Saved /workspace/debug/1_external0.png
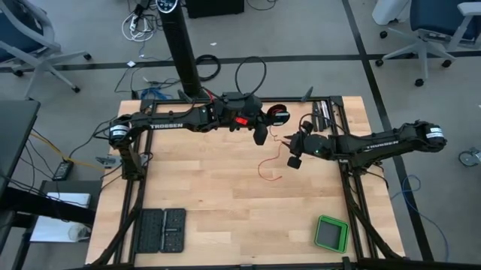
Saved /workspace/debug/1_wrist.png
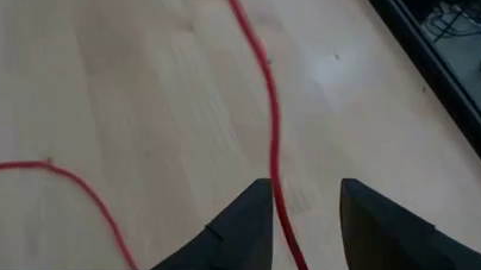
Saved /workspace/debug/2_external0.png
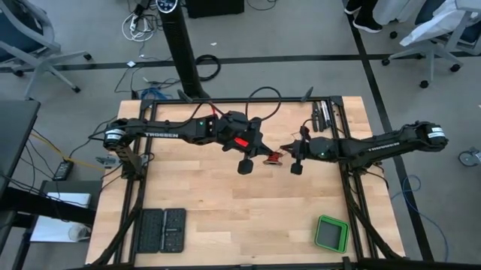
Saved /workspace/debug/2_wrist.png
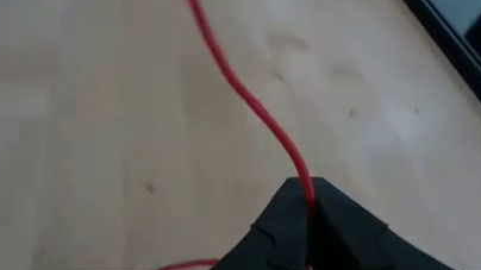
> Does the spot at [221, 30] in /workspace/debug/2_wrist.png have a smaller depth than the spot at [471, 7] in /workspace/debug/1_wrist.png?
Yes.
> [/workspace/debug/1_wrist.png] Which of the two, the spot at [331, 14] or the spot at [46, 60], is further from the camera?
spot at [331, 14]
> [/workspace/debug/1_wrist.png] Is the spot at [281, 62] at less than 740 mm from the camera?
Yes.
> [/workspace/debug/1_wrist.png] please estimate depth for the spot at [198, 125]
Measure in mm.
263
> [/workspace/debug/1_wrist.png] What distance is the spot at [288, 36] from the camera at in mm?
342
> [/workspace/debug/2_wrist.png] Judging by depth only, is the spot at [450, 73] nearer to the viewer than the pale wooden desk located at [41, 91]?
No.
